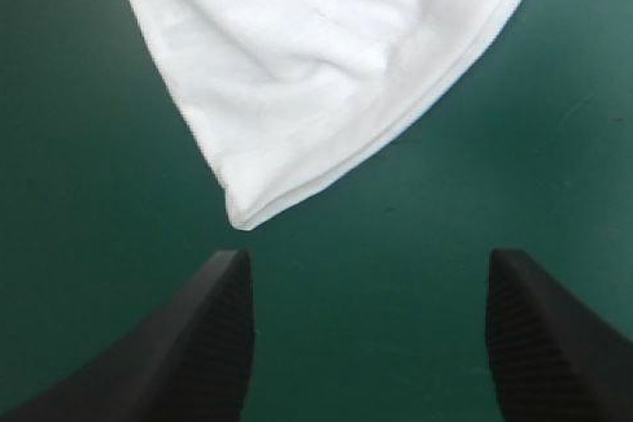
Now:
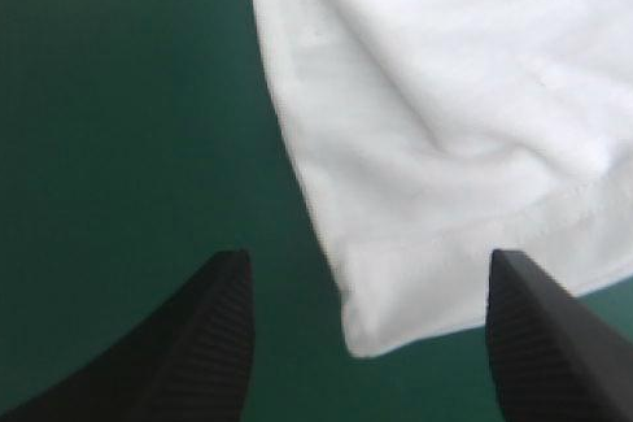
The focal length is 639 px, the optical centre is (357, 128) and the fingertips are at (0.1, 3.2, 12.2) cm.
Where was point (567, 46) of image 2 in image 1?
out of view
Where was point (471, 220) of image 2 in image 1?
[306, 123]
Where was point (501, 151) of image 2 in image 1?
[311, 69]
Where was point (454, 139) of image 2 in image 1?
[277, 67]
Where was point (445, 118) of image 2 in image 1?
[261, 51]
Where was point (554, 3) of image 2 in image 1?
out of view
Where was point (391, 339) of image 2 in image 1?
[259, 213]
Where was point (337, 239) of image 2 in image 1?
[217, 155]
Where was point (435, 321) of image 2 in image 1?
[288, 196]
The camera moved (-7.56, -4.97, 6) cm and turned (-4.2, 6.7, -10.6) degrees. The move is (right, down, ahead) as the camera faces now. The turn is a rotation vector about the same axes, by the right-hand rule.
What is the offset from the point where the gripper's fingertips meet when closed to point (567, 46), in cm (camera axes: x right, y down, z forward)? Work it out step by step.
Same point in image 1: out of view, so can't triangulate
Depth ≈ 16.0 cm
Right of the camera = (x - centre x) * depth / focal length = (567 - 357) * 16.0 / 639 = 5.3 cm
Down from the camera = (y - centre y) * depth / focal length = (46 - 128) * 16.0 / 639 = -2.1 cm
Offset = (right, down, depth) - fingertips = (5.3, -2.1, 16.0) - (0.1, 3.2, 12.2) = (5.2, -5.3, 3.8) cm
Is that point where the fingertips would close? no
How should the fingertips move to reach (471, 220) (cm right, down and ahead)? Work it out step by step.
Same point in image 1: (306, 123)
Lens distortion: small
Corrected for the turn = (306, 123) rotated by (4.2, -6.7, 10.6) degrees = (236, 59)
Parallax in x = 236 - 471 = -235 px
Pixels from centre = 236 - 357 = -121 px
Depth = (focal length * move right - pixels from centre * move ahead) / parallax = (639 * (-7.56) - (-121) * 6) / (-235) = (-4830.84 - (-726)) / (-235) = -4104.84 / (-235) = 17.5 cm
Right of the camera = (x - centre x) * depth / focal length = (471 - 357) * 17.5 / 639 = 3.1 cm
Down from the camera = (y - centre y) * depth / focal length = (220 - 128) * 17.5 / 639 = 2.5 cm
Offset = (right, down, depth) - fingertips = (3.1, 2.5, 17.5) - (0.1, 3.2, 12.2) = (3.0, -0.7, 5.3) cm
Is that point where the fingertips would close? no
